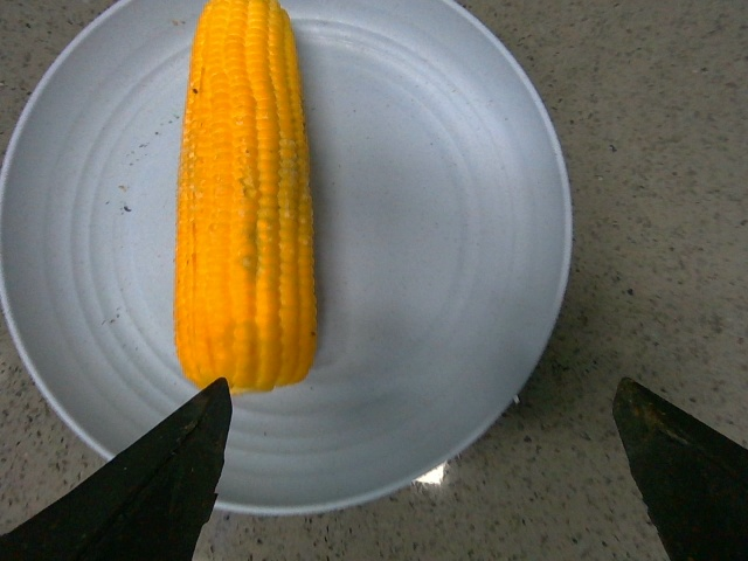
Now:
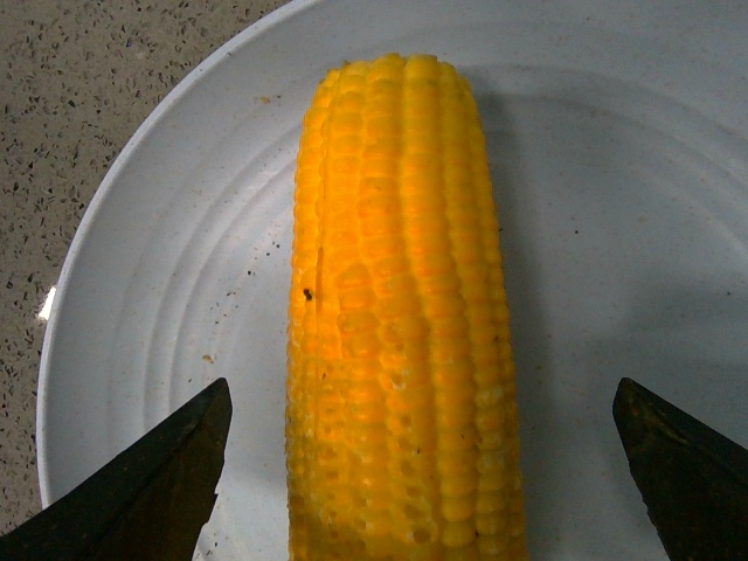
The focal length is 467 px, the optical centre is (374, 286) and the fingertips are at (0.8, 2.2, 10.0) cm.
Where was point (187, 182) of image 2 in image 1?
[119, 67]
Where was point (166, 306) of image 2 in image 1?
[95, 150]
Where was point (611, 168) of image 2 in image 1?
[373, 80]
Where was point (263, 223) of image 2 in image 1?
[168, 102]
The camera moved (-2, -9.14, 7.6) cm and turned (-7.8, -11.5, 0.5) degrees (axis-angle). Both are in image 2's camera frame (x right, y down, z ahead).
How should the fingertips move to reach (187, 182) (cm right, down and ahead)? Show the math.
In image 1: (119, 67)
Lens distortion: small
With the camera's turn undone = (119, 67) rotated by (7.8, 11.5, -0.5) degrees = (214, 9)
Shift in y = 9 − 182 = -173 px
Pixels from centre = 9 − 286 = -277 px
Depth = (focal length × move down − pixels from centre × move ahead) / shift = (467 × (-9.14) − (-277) × 7.6) / (-173) = (-4268.38 − (-2105.2)) / (-173) = -2163.18 / (-173) = 12.5 cm
Right of the camera = (x − centre x) × depth / focal length = (187 − 374) × 12.5 / 467 = -5.0 cm
Down from the camera = (y − centre y) × depth / focal length = (182 − 286) × 12.5 / 467 = -2.8 cm
From the fingertips = (right, down, depth) − fingertips = (-5.0, -2.8, 12.5) − (0.8, 2.2, 10.0) = (-5.8, -5.0, 2.5) cm
Between the fingers? no
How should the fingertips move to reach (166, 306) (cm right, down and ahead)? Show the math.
In image 1: (95, 150)
Lens distortion: small
With the camera's turn undone = (95, 150) rotated by (7.8, 11.5, -0.5) degrees = (199, 96)
Shift in y = 96 − 306 = -210 px
Pixels from centre = 96 − 286 = -190 px
Depth = (focal length × move down − pixels from centre × move ahead) / shift = (467 × (-9.14) − (-190) × 7.6) / (-210) = (-4268.38 − (-1444)) / (-210) = -2824.38 / (-210) = 13.4 cm
Right of the camera = (x − centre x) × depth / focal length = (166 − 374) × 13.4 / 467 = -6.0 cm
Down from the camera = (y − centre y) × depth / focal length = (306 − 286) × 13.4 / 467 = 0.6 cm
From the fingertips = (right, down, depth) − fingertips = (-6.0, 0.6, 13.4) − (0.8, 2.2, 10.0) = (-6.8, -1.6, 3.4) cm
Between the fingers? no
